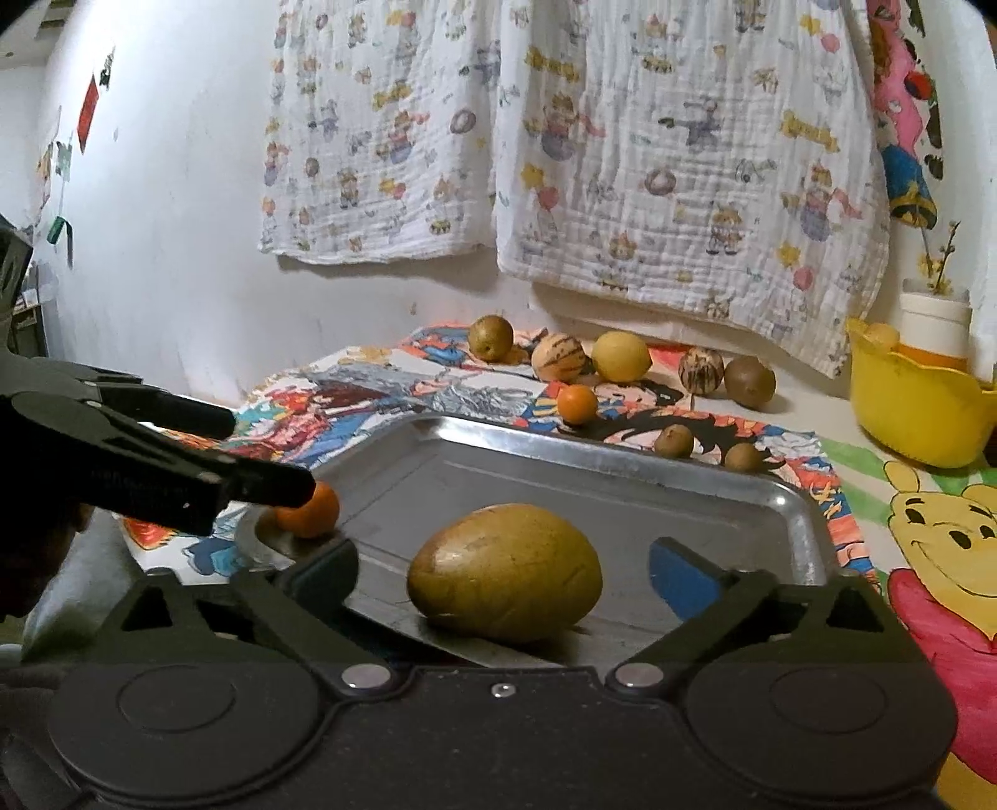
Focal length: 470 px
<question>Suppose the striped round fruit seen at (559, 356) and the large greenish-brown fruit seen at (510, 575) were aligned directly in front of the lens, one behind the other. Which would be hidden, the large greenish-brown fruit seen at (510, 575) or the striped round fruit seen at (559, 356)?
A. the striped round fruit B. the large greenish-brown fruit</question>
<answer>A.</answer>
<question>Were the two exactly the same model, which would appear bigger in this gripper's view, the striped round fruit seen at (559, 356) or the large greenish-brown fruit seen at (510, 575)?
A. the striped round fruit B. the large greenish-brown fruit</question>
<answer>B.</answer>
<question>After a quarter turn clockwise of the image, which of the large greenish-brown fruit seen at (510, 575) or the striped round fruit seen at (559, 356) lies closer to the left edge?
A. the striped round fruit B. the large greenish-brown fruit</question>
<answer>B.</answer>
